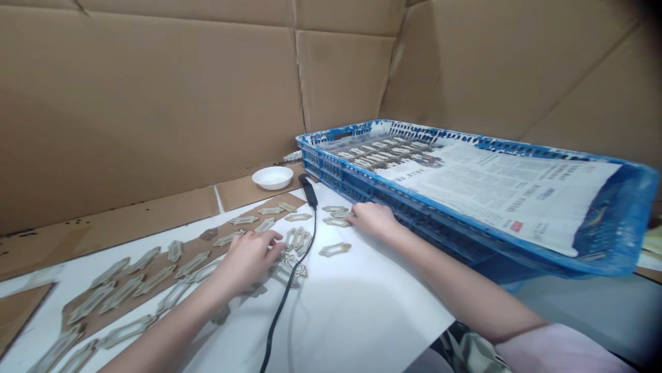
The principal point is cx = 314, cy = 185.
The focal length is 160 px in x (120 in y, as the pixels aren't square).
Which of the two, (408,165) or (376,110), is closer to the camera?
(408,165)

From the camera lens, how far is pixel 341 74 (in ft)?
1.600

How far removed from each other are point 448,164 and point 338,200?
0.967 ft

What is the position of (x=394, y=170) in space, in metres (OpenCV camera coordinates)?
(0.184, -0.047, 0.374)

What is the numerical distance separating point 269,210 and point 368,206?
23.9cm

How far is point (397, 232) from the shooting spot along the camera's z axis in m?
0.256

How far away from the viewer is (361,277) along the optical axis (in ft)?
0.875

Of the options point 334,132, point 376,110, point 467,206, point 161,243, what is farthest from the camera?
point 376,110

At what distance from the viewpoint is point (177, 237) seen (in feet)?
1.154

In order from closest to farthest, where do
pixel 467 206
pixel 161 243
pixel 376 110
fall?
pixel 467 206
pixel 161 243
pixel 376 110

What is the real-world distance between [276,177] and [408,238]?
36.0cm

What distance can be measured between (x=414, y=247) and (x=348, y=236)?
12.1cm

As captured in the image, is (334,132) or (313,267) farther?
(334,132)

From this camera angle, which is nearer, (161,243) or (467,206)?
(467,206)

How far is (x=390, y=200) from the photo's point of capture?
32.3 centimetres

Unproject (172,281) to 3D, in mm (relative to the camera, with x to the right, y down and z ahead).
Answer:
(-233, 207, 269)

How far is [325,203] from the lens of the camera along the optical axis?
42.3 centimetres

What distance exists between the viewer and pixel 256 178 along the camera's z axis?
0.464 metres

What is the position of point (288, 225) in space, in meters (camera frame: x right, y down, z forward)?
(-0.057, 0.117, 0.362)

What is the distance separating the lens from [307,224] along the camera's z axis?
0.363 metres

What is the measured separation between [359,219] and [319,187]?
0.221 m

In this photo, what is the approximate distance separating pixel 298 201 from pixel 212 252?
22.7 centimetres

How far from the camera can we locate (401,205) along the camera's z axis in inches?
12.18
